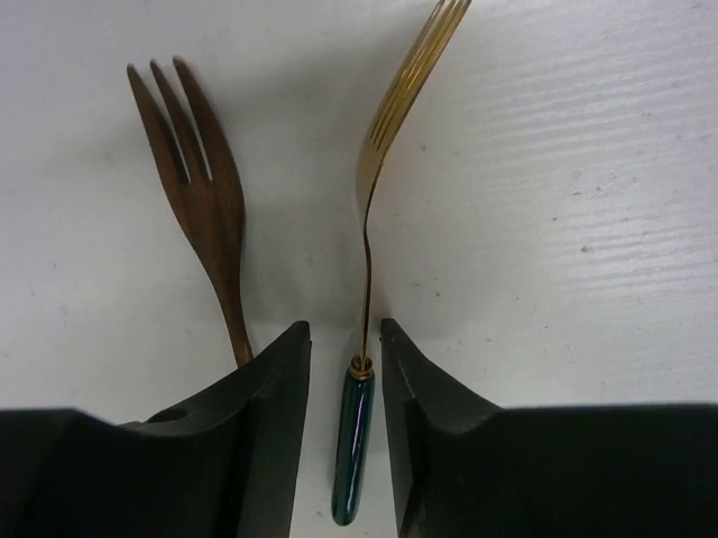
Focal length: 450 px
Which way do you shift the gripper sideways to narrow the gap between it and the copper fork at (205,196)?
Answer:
Left.
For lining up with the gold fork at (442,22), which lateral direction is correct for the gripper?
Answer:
Right.
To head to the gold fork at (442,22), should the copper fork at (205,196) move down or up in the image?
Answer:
Up.
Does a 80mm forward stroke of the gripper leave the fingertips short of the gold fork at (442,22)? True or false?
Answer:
False.
